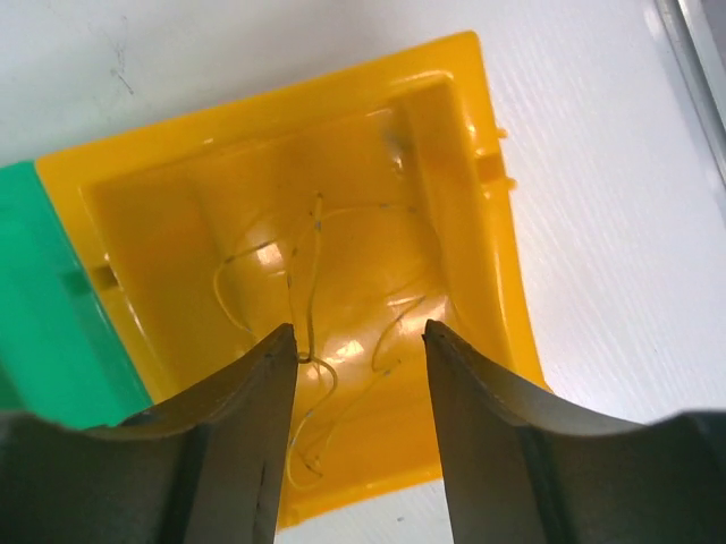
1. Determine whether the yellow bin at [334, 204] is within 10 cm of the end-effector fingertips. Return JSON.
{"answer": true}
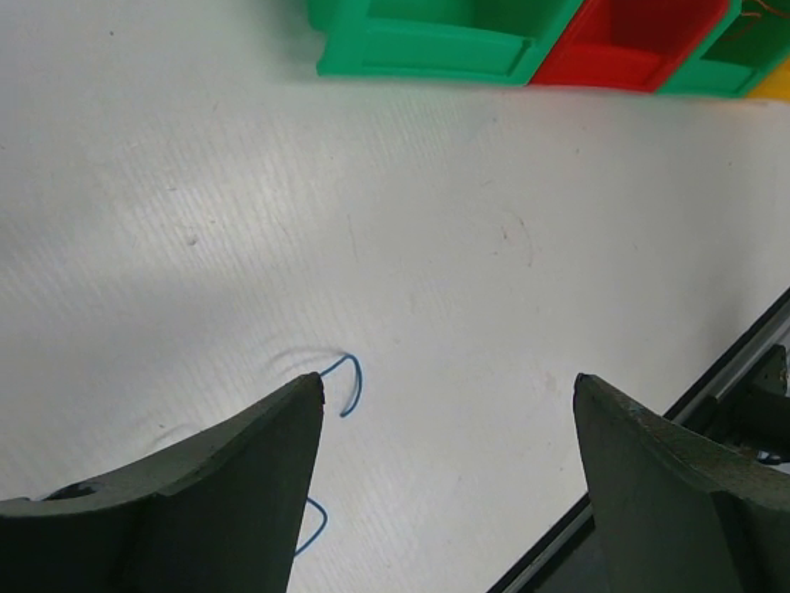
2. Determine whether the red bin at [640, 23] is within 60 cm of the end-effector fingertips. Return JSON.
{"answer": true}
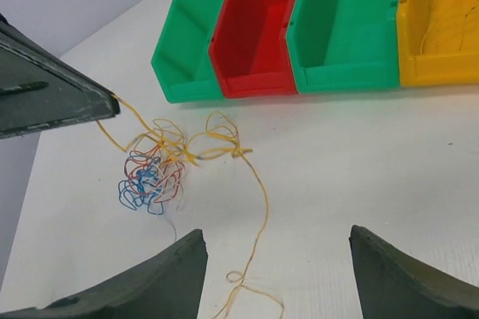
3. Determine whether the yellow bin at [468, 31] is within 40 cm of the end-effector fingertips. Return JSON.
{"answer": true}
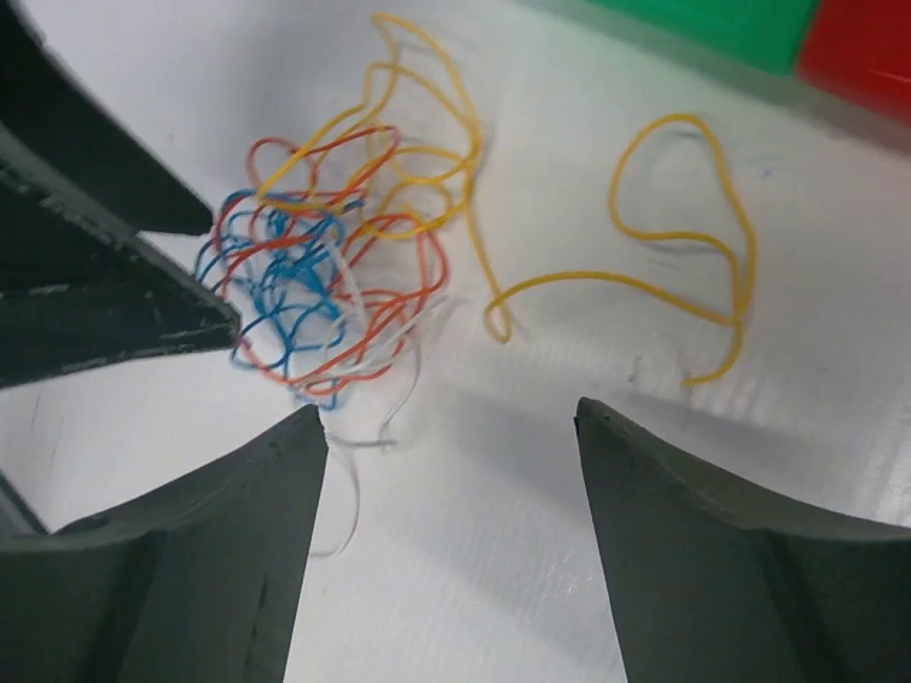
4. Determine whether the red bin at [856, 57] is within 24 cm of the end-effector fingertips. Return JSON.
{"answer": true}
